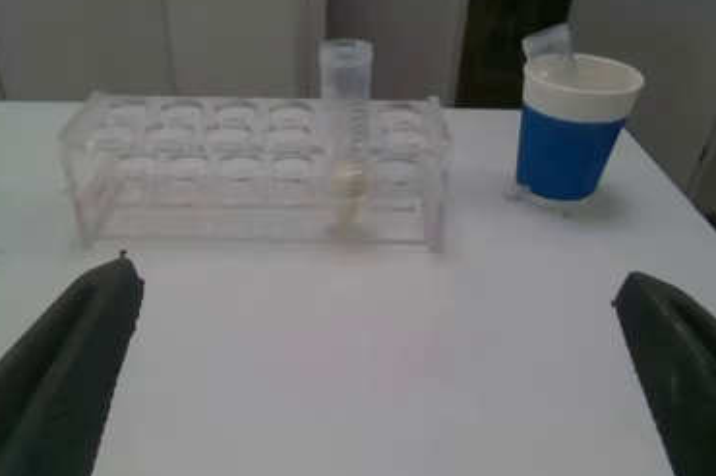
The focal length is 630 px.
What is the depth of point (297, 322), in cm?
35.8
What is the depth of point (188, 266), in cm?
39.8
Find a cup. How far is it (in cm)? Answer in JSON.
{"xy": [577, 95], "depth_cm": 39.9}
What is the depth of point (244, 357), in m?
0.336
